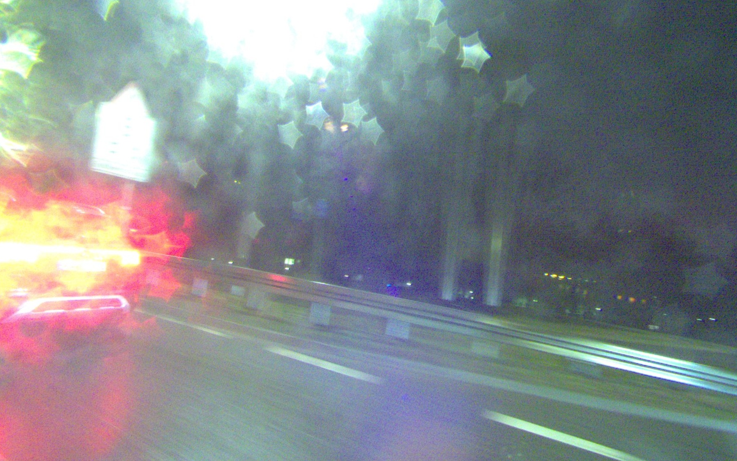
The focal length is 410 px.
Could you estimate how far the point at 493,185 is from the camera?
1859 centimetres

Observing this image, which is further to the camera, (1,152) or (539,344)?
(1,152)

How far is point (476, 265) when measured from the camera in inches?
767

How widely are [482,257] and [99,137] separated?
1511cm

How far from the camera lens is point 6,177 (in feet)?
133

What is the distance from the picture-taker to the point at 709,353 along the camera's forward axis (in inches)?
462

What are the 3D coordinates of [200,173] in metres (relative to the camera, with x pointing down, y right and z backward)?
(-1.49, -4.55, -11.16)

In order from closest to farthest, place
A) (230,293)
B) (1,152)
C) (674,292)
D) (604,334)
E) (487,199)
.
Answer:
(230,293)
(604,334)
(487,199)
(1,152)
(674,292)

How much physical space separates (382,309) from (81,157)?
823 cm

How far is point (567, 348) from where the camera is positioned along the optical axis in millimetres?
5680

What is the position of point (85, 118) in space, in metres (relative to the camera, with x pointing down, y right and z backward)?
(-2.50, -6.58, -9.61)

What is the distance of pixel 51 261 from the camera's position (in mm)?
4015

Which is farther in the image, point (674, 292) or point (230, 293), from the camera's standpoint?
point (674, 292)

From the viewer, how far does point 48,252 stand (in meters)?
3.98

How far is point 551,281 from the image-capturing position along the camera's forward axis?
54.6 m

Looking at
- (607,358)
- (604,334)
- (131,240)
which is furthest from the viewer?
(604,334)

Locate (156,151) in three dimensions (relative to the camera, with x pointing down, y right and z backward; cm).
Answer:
(-195, -550, -1070)

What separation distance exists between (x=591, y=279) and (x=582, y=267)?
530 inches

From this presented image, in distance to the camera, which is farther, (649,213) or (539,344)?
(649,213)

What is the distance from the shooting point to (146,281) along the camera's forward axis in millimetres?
4685

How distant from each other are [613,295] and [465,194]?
158 feet

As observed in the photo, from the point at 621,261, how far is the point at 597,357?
57776 millimetres

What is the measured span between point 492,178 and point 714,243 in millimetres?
81515
